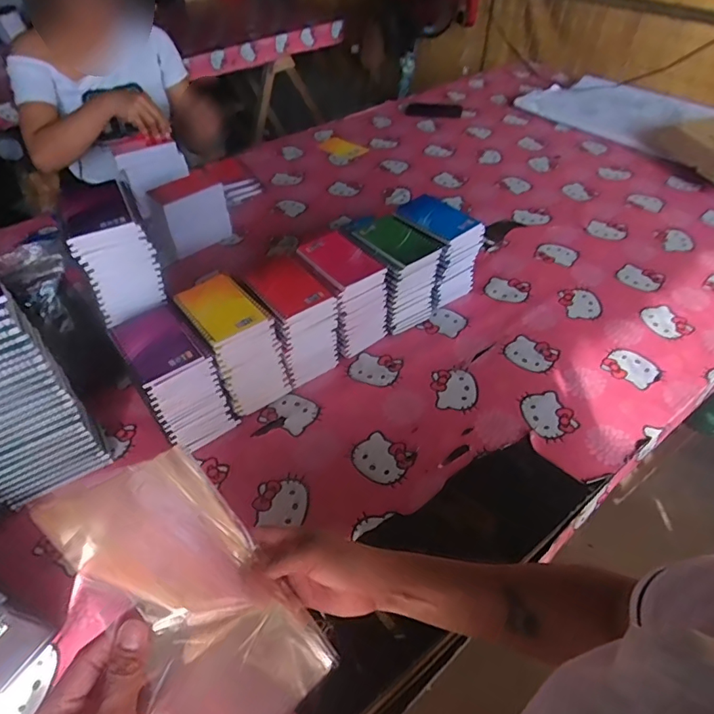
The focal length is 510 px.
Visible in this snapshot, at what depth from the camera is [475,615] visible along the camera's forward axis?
0.446m

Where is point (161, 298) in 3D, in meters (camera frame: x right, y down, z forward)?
(-0.285, -0.086, 0.740)

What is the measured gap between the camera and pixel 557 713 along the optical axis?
9.64 inches

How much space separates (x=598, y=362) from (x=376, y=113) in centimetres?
108.4

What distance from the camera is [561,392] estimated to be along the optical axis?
79.7 cm

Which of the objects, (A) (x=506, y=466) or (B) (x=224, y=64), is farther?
(B) (x=224, y=64)

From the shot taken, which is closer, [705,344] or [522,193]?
[705,344]

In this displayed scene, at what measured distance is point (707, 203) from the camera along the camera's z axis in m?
1.287

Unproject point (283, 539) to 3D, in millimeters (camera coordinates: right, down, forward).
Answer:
(-72, 179, 496)

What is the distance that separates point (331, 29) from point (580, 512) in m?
2.523

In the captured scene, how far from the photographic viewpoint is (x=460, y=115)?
159.5cm

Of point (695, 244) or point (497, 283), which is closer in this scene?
point (497, 283)

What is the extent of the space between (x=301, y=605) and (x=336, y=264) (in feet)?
1.577

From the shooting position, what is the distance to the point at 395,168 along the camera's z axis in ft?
4.357

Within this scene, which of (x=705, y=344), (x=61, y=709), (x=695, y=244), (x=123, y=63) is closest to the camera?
(x=61, y=709)

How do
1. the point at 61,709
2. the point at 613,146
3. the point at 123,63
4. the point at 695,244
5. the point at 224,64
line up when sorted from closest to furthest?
the point at 61,709, the point at 695,244, the point at 123,63, the point at 613,146, the point at 224,64

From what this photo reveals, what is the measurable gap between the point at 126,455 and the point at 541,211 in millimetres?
1019

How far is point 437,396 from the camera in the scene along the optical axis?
30.90 inches

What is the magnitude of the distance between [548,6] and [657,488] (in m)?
1.897

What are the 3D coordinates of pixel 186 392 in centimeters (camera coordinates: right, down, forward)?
(-22.3, 4.7, 66.1)

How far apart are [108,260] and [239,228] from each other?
488 millimetres

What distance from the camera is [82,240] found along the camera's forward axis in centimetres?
62.5

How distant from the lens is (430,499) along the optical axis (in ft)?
2.176
